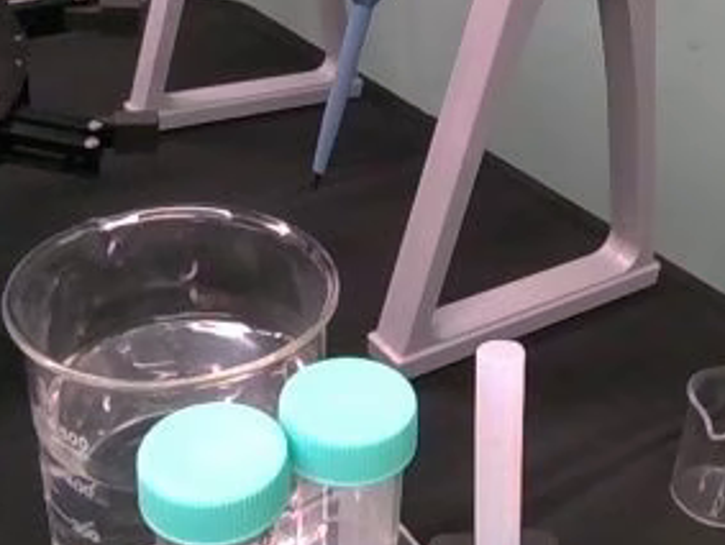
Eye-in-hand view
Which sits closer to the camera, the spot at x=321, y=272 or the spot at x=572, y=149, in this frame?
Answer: the spot at x=321, y=272
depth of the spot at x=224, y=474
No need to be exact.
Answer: 23 centimetres
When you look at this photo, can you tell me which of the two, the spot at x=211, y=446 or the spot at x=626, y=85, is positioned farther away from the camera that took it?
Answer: the spot at x=626, y=85
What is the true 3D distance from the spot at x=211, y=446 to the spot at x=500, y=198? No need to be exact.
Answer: 38 centimetres
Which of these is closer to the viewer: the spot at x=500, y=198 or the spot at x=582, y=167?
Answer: the spot at x=500, y=198
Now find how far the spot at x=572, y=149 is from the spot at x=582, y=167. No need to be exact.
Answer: 2 centimetres
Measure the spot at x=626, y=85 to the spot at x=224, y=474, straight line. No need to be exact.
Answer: 29 centimetres
